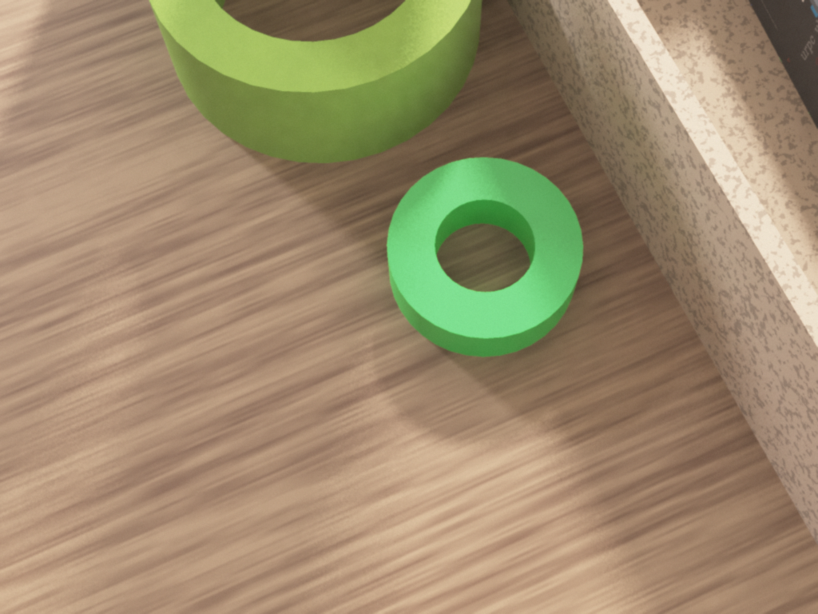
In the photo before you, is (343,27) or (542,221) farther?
(343,27)

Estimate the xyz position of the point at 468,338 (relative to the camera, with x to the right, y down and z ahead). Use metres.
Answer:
(0.018, 0.010, 0.377)

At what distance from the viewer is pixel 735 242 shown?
0.336 m

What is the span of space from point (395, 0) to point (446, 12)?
6.3cm

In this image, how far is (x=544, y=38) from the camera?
1.369ft

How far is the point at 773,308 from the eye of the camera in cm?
33.0

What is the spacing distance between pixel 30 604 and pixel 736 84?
0.946 ft

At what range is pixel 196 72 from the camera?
38.9cm

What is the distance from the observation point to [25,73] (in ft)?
1.418

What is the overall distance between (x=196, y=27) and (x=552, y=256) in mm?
133

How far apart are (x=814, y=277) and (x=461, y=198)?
11.9 centimetres

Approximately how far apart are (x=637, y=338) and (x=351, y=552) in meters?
0.114

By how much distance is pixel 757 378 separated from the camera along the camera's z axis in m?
0.361

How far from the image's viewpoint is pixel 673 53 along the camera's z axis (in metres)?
0.427

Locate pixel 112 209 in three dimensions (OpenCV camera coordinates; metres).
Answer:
(-0.101, -0.033, 0.413)

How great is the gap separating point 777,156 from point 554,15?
0.090 m

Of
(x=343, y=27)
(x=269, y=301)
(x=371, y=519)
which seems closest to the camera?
(x=371, y=519)

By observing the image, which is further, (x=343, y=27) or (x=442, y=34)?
(x=343, y=27)

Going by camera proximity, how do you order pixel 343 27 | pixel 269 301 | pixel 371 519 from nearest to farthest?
pixel 371 519 < pixel 269 301 < pixel 343 27

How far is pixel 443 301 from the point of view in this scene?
0.379 metres

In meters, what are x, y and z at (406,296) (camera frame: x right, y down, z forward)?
(-0.001, -0.003, 0.380)

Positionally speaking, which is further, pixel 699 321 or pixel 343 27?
pixel 343 27

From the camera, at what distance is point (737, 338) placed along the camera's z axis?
1.191 ft
